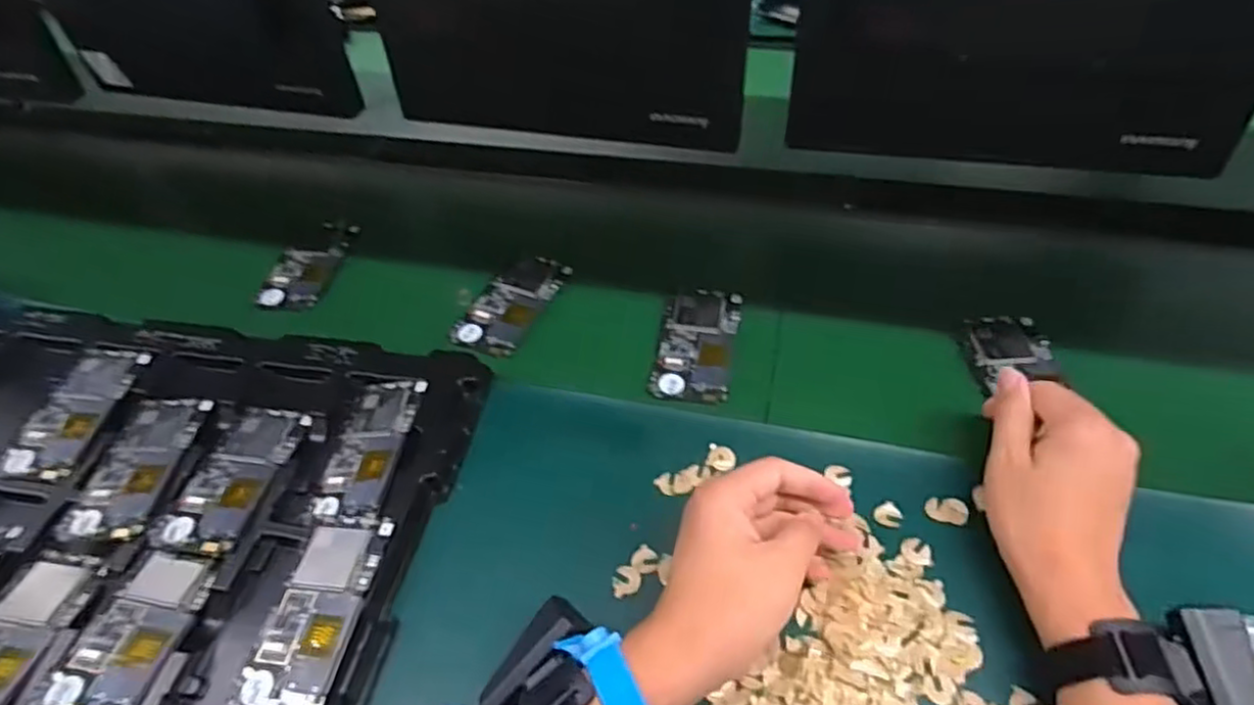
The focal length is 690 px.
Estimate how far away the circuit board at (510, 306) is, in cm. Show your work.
Edge pixels: (544, 257), (474, 351)
Physical span: about 10.8 cm
Apparent span = sqrt((544 - 474)^2 + (351 - 257)^2) = 117 px
Depth = focal length * physical span / apparent span = 690 * 10.8 / 117 = 63.7 cm
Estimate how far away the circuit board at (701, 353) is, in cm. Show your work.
Edge pixels: (704, 290), (686, 401)
Physical span: about 9.6 cm
Apparent span = sqrt((704 - 686)^2 + (401 - 290)^2) = 112 px
Depth = focal length * physical span / apparent span = 690 * 9.6 / 112 = 59.1 cm
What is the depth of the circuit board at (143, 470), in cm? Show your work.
Edge pixels: (55, 537), (213, 401)
Physical span: about 15.8 cm
Apparent span = sqrt((213 - 55)^2 + (537 - 401)^2) = 208 px
Depth = focal length * physical span / apparent span = 690 * 15.8 / 208 = 52.4 cm
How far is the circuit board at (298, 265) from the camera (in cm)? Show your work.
Edge pixels: (335, 221), (279, 310)
Physical span: about 10.6 cm
Apparent span = sqrt((335 - 279)^2 + (310 - 221)^2) = 105 px
Depth = focal length * physical span / apparent span = 690 * 10.6 / 105 = 69.7 cm
